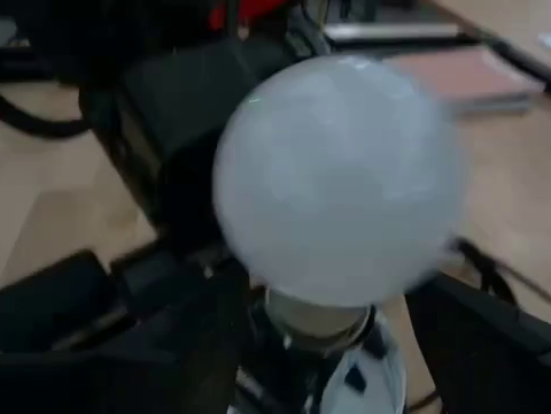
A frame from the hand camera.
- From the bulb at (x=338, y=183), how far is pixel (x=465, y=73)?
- Just about 502 mm.
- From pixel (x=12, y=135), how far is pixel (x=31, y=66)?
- Just about 137 mm.
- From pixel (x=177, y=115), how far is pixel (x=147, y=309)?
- Just about 74 mm.
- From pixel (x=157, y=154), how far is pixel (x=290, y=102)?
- Just about 60 mm.
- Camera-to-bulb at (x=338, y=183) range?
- Looks like 74 mm.
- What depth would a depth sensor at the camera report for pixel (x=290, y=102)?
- Roughly 79 mm from the viewpoint.
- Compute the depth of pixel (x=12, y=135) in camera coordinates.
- Depth: 397 mm.
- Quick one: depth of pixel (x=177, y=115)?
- Roughly 124 mm from the viewpoint.
